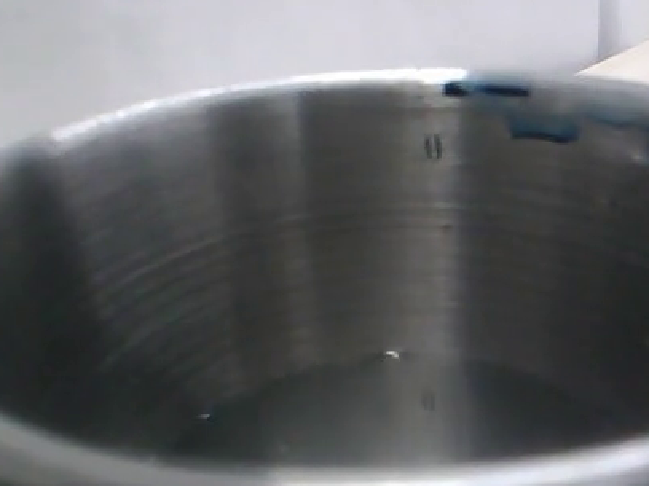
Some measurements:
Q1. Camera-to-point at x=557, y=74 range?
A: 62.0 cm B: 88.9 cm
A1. A: 62.0 cm

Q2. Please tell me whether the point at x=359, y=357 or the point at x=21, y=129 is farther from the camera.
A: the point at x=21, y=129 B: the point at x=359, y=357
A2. A: the point at x=21, y=129

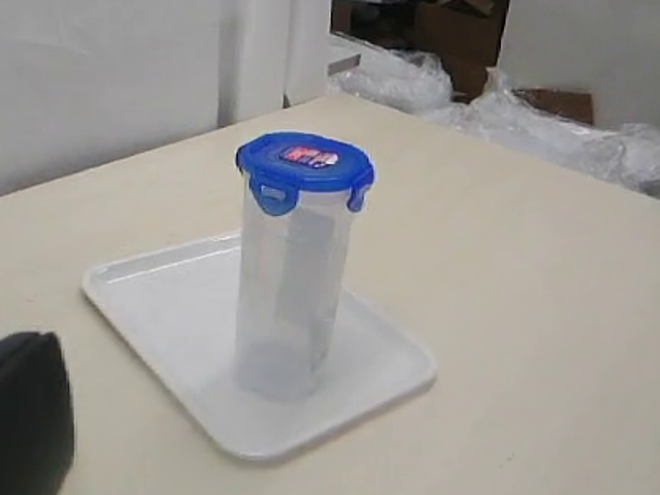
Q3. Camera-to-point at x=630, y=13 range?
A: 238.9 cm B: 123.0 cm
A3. A: 238.9 cm

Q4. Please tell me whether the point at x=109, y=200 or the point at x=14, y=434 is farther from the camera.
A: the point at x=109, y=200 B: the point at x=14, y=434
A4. A: the point at x=109, y=200

